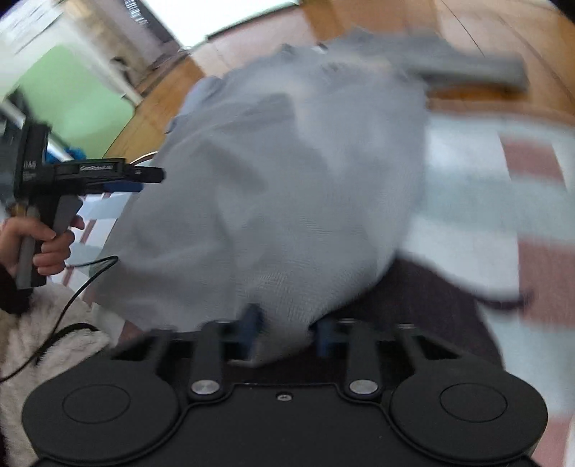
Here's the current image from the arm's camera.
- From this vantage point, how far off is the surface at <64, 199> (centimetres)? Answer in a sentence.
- Along the camera's viewing axis, the surface at <64, 199> is 19.4 cm out.
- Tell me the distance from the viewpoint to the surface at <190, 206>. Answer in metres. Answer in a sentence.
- Measured from the camera, the surface at <190, 206> is 0.280 m away.
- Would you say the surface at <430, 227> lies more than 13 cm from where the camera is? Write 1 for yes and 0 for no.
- 1
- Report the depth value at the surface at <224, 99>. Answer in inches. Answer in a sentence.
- The range from the camera to the surface at <224, 99> is 16.9 in.
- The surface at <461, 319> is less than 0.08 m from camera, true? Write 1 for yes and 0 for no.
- 0
